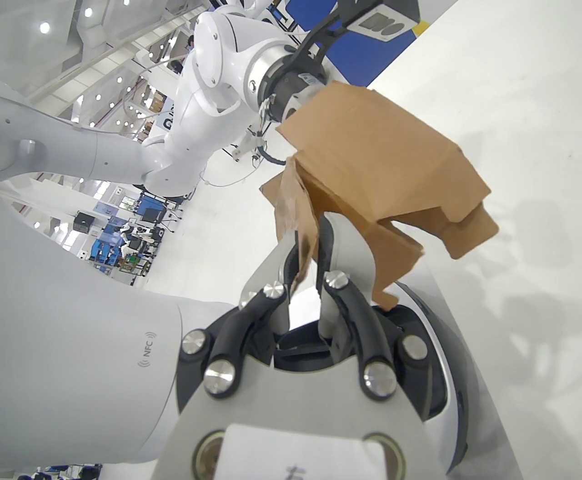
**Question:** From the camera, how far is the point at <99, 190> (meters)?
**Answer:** About 4.08 meters.

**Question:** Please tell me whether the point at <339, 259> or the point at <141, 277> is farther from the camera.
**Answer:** The point at <141, 277>.

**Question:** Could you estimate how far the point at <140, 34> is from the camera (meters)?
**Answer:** About 4.40 meters.

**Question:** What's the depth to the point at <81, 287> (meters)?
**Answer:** About 0.24 meters.

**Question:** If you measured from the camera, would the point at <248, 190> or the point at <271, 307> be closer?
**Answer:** The point at <271, 307>.

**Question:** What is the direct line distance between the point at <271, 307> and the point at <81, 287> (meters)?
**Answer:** About 0.30 meters.

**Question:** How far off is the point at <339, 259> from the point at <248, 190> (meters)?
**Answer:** About 2.36 meters.

